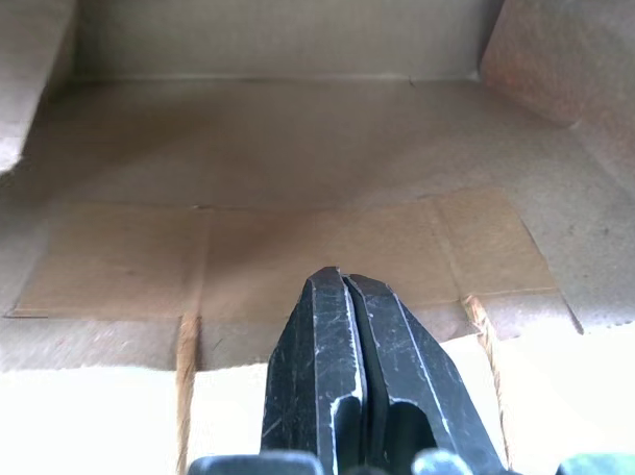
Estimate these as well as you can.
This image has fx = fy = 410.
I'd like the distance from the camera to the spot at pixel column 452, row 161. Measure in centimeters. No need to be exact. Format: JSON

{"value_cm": 18}

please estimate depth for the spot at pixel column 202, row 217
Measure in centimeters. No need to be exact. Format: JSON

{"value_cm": 15}

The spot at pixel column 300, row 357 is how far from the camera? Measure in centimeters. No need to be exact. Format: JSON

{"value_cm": 7}

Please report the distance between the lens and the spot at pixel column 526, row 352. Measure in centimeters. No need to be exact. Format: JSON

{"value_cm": 11}

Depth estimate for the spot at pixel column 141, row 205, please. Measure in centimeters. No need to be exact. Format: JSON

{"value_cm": 15}

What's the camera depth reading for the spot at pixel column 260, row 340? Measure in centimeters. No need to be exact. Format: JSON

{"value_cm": 11}

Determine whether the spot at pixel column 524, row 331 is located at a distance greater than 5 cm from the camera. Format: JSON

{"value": true}

